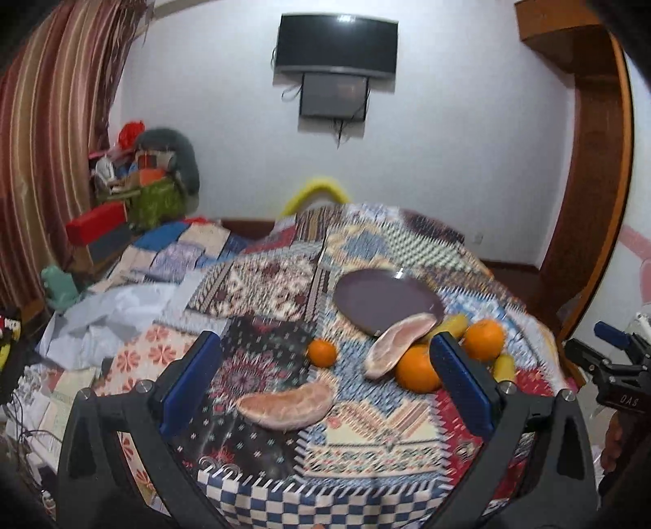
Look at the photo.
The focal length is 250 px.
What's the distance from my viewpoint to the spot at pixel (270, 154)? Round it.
~149 centimetres
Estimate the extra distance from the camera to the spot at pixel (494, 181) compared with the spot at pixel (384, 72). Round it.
~35 centimetres
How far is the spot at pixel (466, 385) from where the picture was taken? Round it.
~7 centimetres
